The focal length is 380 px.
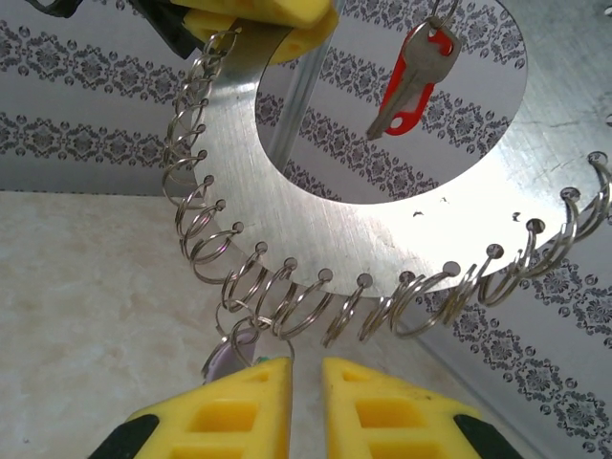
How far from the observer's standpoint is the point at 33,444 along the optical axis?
0.31 meters

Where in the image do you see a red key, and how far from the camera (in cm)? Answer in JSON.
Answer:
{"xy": [411, 81], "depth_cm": 14.6}

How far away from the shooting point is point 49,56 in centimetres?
57.6

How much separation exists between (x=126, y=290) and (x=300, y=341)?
0.807ft

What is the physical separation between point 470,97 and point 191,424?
66.1 cm

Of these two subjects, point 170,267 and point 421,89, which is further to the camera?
point 170,267

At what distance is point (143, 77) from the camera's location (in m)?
0.67

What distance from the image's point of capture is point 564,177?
93mm

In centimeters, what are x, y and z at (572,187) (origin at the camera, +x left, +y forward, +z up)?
(-6.6, 9.2, 1.1)

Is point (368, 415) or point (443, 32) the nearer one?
point (368, 415)

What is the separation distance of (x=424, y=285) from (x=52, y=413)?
38.0 centimetres

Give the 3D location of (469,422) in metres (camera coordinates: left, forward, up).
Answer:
(-0.027, 0.061, -0.031)

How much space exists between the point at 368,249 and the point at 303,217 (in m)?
0.02

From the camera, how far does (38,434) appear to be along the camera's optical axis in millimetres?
315

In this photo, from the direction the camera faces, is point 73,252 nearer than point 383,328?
Yes

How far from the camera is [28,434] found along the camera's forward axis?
1.027ft

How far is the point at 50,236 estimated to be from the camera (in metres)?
0.53

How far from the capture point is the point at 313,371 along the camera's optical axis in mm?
492
